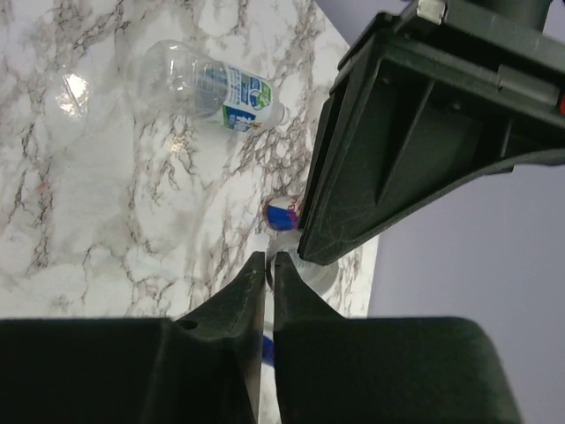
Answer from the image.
Q1. Relative to the marble, which way, right or left in the camera view, is the gripper's sideways misalignment?
A1. Right

Q2. If detections are sorted by top-left-origin y in descending order, which comes first, the marble or the bottle located at (181, 81)?
A2. The marble

